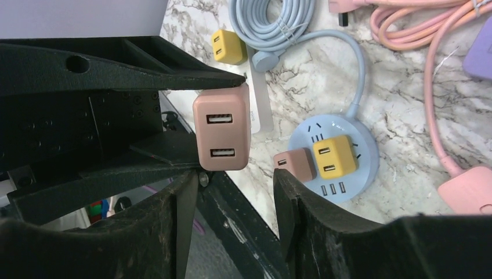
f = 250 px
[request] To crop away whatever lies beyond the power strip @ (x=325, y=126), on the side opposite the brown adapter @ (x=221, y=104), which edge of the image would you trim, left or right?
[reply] right
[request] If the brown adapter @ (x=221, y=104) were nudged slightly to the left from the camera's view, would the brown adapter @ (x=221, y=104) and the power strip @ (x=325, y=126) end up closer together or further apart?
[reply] further apart
